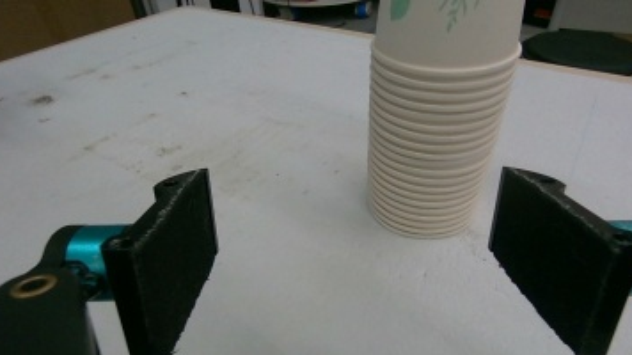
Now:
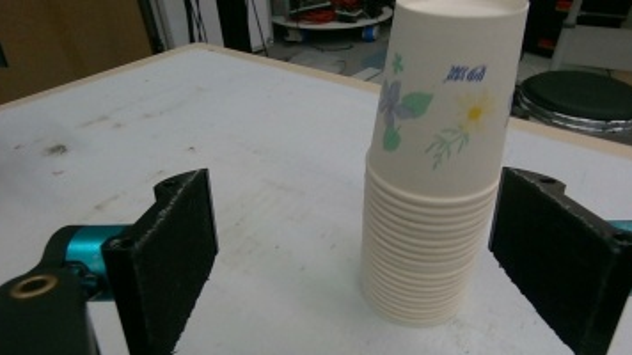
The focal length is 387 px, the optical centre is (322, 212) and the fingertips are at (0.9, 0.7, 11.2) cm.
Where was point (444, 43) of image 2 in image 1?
out of view
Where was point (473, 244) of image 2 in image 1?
[490, 132]
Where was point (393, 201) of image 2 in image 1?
[401, 80]
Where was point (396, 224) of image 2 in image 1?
[406, 109]
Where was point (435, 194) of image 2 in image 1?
[449, 64]
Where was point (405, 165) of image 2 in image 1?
[415, 33]
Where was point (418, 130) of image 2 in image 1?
out of view
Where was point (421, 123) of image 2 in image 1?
out of view
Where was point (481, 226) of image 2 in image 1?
[499, 110]
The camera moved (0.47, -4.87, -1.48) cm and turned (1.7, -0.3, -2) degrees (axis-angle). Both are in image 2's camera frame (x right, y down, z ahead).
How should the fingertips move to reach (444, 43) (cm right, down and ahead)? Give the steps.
Match in image 1: out of view, so can't triangulate
Estimated depth ≈ 14.7 cm
Right of the camera = (x - centre x) * depth / focal length = (444 - 322) * 14.7 / 387 = 4.6 cm
Down from the camera = (y - centre y) * depth / focal length = (43 - 212) * 14.7 / 387 = -6.4 cm
From the fingertips = (right, down, depth) - fingertips = (4.6, -6.4, 14.7) - (0.9, 0.7, 11.2) = (3.7, -7.1, 3.5) cm
Between the fingers? no
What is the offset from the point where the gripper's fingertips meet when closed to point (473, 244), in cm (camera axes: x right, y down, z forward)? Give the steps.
Match in image 1: (490, 132)
Lens distortion: small
Without the rotation = (490, 132) rotated by (-1.7, 0.3, 2) degrees = (494, 150)
Parallax in y = 150 - 244 = -94 px
Pixels from centre = 150 - 212 = -62 px
Depth = (focal length * move down - pixels from centre * move ahead) / parallax = (387 * (-4.87) - (-62) * (-1.48)) / (-94) = (-1884.69 - 91.76) / (-94) = -1976.45 / (-94) = 21.0 cm
Right of the camera = (x - centre x) * depth / focal length = (473 - 322) * 21.0 / 387 = 8.2 cm
Down from the camera = (y - centre y) * depth / focal length = (244 - 212) * 21.0 / 387 = 1.7 cm
From the fingertips = (right, down, depth) - fingertips = (8.2, 1.7, 21.0) - (0.9, 0.7, 11.2) = (7.3, 1.0, 9.8) cm
Between the fingers? no
